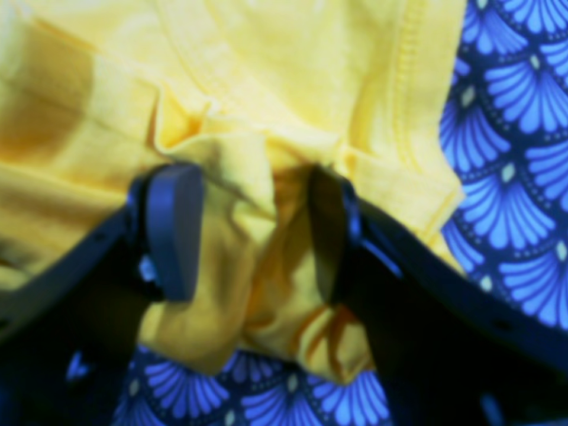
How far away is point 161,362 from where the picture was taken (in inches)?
4.72

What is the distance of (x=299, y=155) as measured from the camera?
10.0 cm

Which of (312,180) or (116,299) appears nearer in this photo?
(116,299)

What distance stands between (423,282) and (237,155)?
60 millimetres

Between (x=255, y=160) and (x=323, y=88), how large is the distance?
0.032 metres

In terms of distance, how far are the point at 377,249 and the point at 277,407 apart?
0.253 feet

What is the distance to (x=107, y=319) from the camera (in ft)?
0.240

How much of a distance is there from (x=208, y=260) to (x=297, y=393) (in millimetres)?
60

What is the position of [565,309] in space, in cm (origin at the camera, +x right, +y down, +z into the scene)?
(9.0, 3.1, 11.2)

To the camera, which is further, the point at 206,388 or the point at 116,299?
the point at 206,388

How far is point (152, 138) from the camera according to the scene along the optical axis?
0.102 metres

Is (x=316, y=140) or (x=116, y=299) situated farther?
(x=316, y=140)

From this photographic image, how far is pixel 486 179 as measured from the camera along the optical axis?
0.373 ft

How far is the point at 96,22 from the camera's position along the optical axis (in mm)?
101

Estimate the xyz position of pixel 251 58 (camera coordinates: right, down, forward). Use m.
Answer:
(-0.011, -0.050, 0.105)

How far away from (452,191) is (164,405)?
0.419 feet

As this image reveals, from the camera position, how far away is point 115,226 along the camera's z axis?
0.268 ft

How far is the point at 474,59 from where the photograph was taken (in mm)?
114

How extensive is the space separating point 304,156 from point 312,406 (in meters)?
0.088

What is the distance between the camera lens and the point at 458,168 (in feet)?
0.369

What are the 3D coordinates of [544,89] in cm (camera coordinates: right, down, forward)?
(8.5, -4.0, 11.3)
